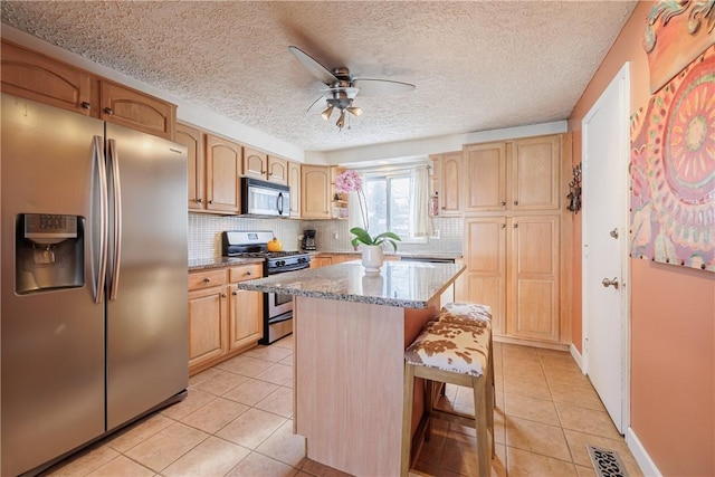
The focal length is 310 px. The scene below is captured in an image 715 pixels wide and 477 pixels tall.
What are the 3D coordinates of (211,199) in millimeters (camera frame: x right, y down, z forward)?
(-1424, -382, 2996)

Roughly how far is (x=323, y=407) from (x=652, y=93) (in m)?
2.13

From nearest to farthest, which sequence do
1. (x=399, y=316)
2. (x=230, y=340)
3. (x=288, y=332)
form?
(x=399, y=316) → (x=230, y=340) → (x=288, y=332)

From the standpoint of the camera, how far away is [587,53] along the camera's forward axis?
78.8 inches

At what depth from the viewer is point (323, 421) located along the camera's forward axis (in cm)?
156

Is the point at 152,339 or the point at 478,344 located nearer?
the point at 478,344

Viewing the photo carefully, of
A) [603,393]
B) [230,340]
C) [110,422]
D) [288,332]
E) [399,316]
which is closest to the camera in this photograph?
[399,316]

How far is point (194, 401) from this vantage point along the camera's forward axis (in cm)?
223

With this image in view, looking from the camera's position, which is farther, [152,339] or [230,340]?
[230,340]

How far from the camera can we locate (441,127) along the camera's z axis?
11.4 ft

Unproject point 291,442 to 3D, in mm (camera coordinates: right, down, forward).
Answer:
(-384, 1181, 1772)

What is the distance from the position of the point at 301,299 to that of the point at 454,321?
871 mm

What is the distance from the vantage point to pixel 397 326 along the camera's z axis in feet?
4.52

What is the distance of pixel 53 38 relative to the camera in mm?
1823

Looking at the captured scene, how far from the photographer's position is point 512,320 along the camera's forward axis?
3.34 meters

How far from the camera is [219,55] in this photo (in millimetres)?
2010

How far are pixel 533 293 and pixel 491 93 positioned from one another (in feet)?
6.79

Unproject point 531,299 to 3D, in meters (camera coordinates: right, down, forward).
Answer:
(1.85, 0.65, 3.27)

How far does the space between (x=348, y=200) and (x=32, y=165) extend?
3.62m

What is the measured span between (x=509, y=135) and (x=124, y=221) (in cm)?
360

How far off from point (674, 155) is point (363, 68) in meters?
1.75

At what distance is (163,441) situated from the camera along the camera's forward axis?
1790mm
